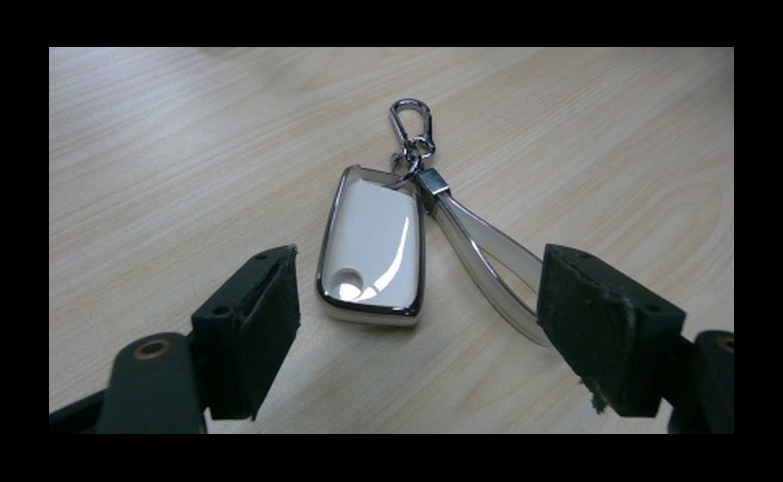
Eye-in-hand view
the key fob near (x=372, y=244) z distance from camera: 14.0 centimetres
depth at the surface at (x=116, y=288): 13.7 centimetres
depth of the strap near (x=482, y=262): 13.7 centimetres
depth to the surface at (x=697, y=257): 15.8 centimetres
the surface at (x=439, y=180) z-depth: 15.2 centimetres
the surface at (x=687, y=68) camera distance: 23.1 centimetres
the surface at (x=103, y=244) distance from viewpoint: 14.6 centimetres
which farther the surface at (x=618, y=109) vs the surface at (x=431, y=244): the surface at (x=618, y=109)
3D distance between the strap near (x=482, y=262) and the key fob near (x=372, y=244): 4.4 centimetres
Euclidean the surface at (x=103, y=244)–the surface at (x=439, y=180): 14.4 centimetres
